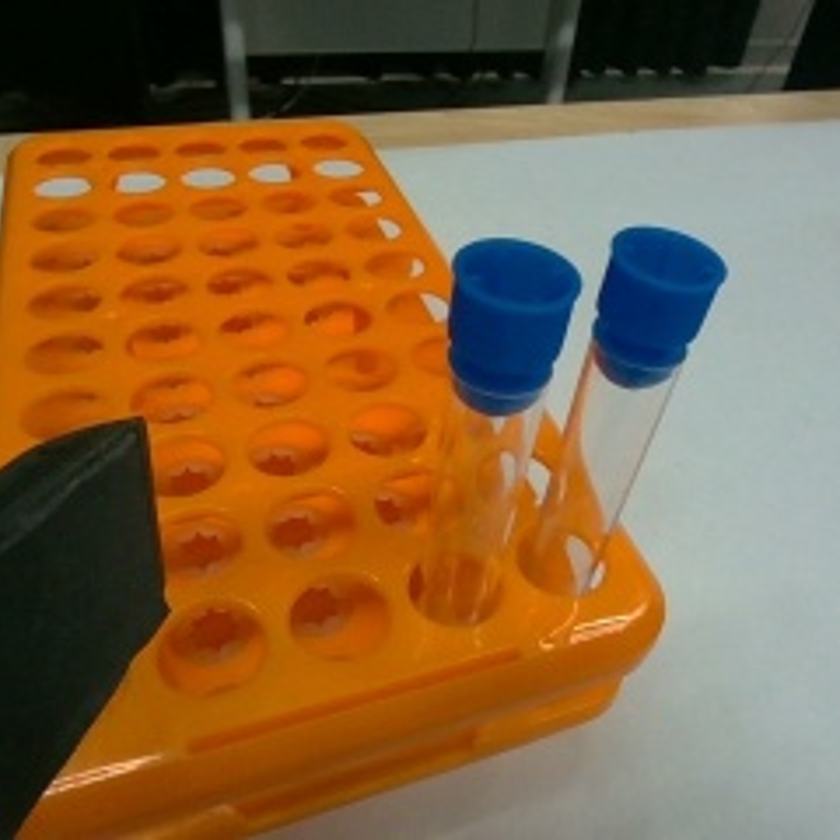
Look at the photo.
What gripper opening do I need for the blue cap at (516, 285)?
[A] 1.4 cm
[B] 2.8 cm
A
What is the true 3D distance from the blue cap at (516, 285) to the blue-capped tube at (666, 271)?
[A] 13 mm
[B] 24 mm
B
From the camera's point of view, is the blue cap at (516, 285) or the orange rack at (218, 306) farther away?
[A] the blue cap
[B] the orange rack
B
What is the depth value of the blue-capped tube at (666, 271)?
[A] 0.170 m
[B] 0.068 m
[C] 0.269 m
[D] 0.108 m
D
